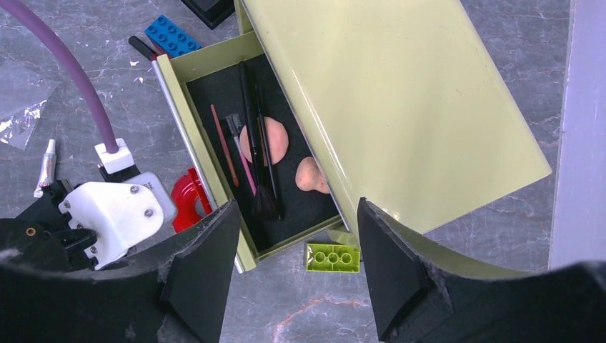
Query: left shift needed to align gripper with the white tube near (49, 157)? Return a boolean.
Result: True
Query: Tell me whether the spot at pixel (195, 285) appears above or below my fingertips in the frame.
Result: Below
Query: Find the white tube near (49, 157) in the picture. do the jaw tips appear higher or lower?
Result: Lower
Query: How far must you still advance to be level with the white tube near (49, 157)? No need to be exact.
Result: Around 6 inches
